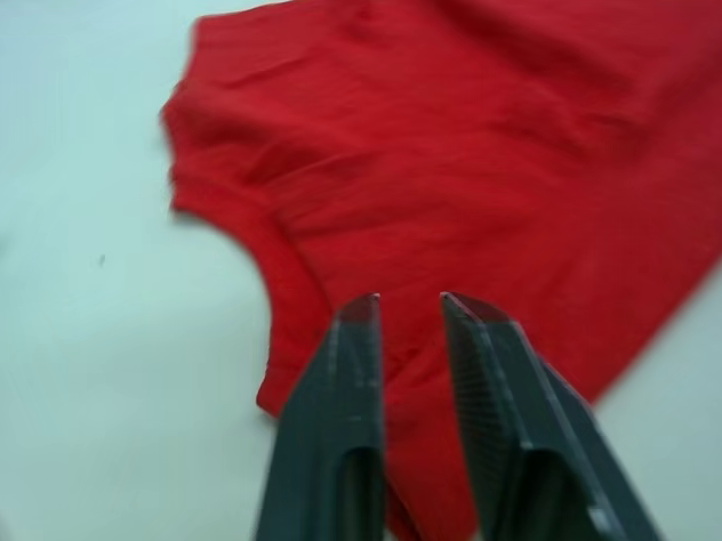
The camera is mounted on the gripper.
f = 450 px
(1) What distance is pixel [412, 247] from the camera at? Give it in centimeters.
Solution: 16.7 cm
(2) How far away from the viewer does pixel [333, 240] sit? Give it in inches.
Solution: 7.1 in
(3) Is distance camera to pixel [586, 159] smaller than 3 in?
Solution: no
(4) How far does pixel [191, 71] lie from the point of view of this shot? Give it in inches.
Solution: 10.9 in
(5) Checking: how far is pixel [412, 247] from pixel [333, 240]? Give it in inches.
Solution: 1.3 in
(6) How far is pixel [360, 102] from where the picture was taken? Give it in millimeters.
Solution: 239 mm
